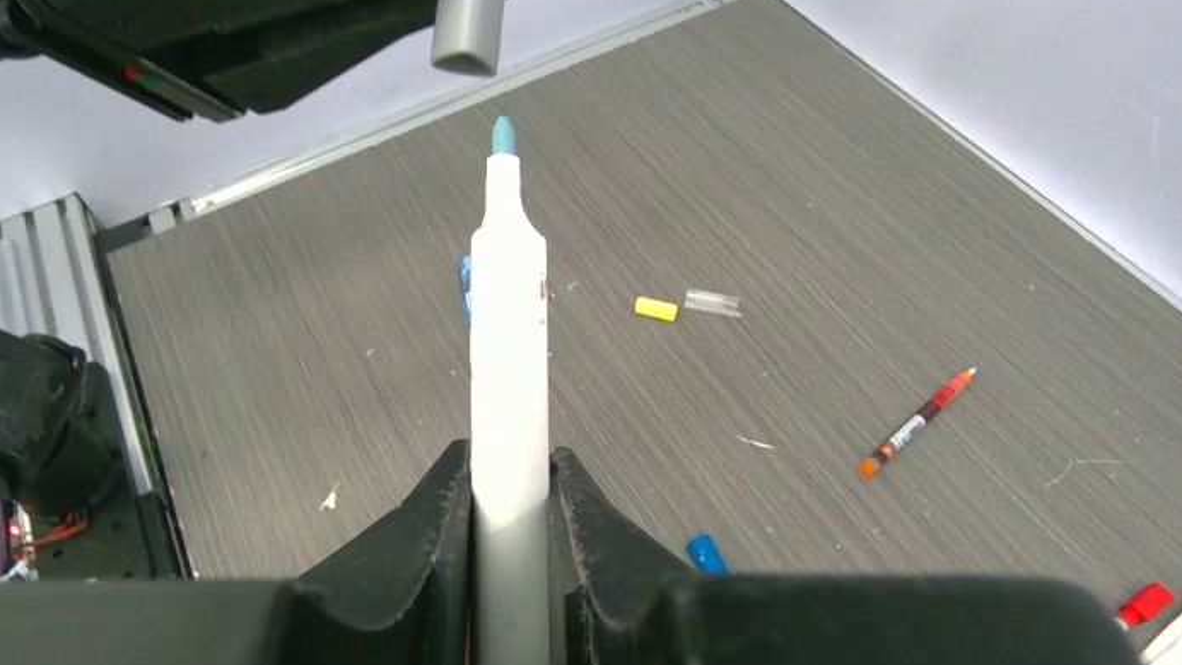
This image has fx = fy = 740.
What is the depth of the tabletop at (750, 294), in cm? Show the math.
True span ≈ 83.7 cm
Edge pixels: (114, 272), (1176, 310)
Span in pixels = √((1176 − 114)² + (310 − 272)²) = 1063 px
Depth = focal length × true span ÷ span in pixels = 740 × 83.7 ÷ 1063 = 58.3 cm
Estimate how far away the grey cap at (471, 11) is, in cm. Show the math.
True span ≈ 1.2 cm
Edge pixels: (438, 6), (502, 16)
Span in pixels = √((502 − 438)² + (16 − 6)²) = 65 px
Depth = focal length × true span ÷ span in pixels = 740 × 1.2 ÷ 65 = 13.7 cm
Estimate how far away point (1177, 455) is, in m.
0.475
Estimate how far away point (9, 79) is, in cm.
59.4
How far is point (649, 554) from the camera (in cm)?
9.0
